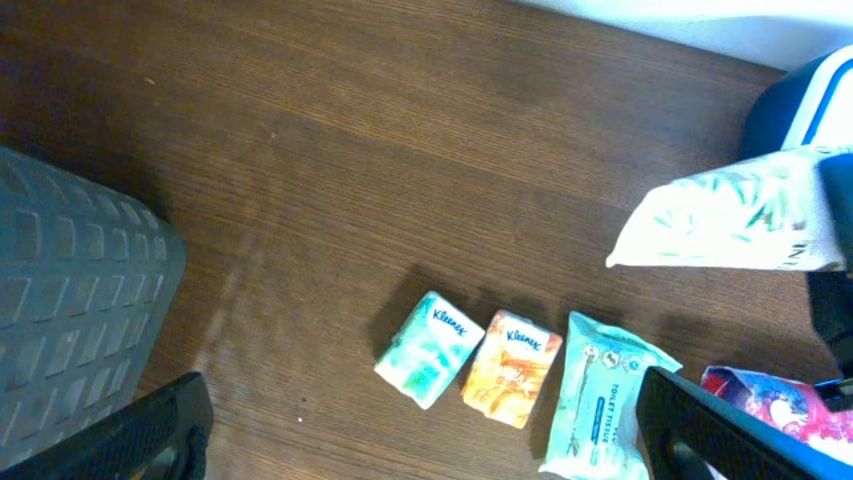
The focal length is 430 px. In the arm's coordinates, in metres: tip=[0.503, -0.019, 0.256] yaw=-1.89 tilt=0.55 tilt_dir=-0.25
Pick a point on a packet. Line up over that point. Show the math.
Packet: at (440, 335)
Spot straight below the gripper: (440, 315)
Gap right in the picture ≈ 0.000 m
Gap up in the picture ≈ -0.016 m
Picture right, in the arm's axes = (cos(yaw), sin(yaw)) = (cos(-1.89), sin(-1.89)) = (-0.314, -0.949)
Picture up, in the arm's axes = (-sin(yaw), cos(yaw)) = (0.949, -0.314)
Move = gap right × picture right + gap up × picture up = 0.000 × (-0.314, -0.949) + (-0.016) × (0.949, -0.314) = (-0.015, 0.005) m
Target = tip + move = (0.503, -0.019) + (-0.015, 0.005) = (0.488, -0.014) m
Distance to move = √((-0.015)² + 0.005²) = 0.016 m
Already lined up (within 0.02 m)? 0.016 < 0.02, so yes
